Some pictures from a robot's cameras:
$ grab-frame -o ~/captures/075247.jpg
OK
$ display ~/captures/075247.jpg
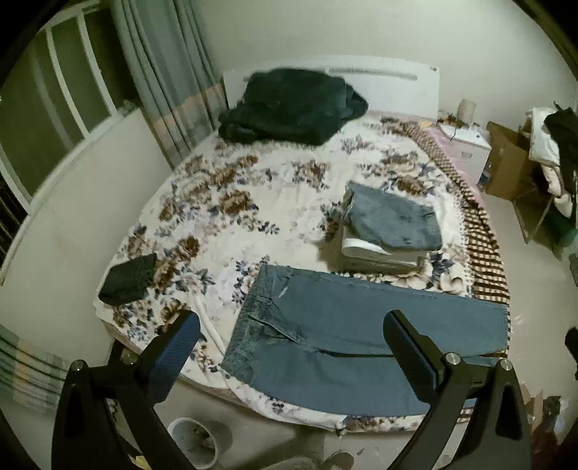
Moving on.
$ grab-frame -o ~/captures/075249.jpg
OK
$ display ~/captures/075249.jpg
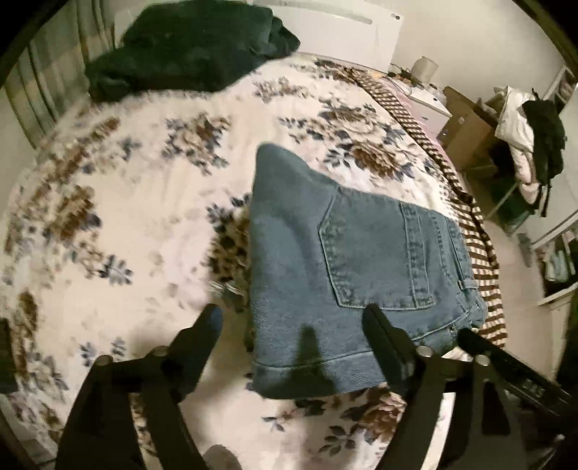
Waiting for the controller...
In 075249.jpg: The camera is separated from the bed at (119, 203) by 0.318 m.
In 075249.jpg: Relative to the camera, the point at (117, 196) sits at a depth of 0.322 m.
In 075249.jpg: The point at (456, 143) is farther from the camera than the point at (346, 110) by 0.490 m.
